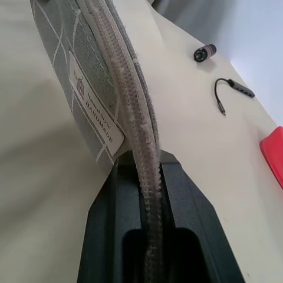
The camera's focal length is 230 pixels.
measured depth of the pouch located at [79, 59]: 110 millimeters
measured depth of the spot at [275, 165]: 408 millimeters
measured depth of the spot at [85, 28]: 82 millimeters
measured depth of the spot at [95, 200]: 63 millimeters
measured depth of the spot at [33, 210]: 135 millimeters
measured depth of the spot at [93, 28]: 72 millimeters
